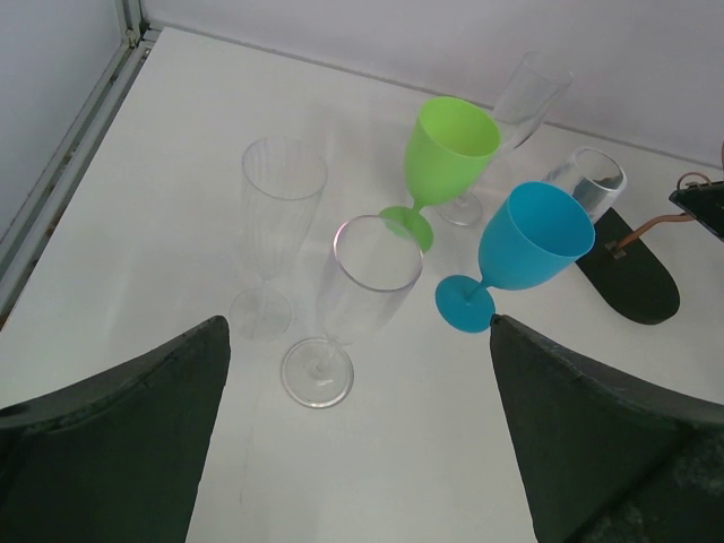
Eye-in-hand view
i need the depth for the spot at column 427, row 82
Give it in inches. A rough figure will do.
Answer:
Close to 29 inches.
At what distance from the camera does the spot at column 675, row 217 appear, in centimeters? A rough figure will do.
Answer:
Roughly 55 centimeters from the viewpoint.
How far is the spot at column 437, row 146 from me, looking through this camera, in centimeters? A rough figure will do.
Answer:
About 39 centimeters from the camera.
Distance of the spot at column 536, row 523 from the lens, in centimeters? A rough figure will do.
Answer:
The camera is 11 centimeters from the spot at column 536, row 523.
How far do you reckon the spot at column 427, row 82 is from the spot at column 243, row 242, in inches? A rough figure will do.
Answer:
18 inches or so.
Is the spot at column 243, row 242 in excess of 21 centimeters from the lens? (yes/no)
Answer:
Yes.
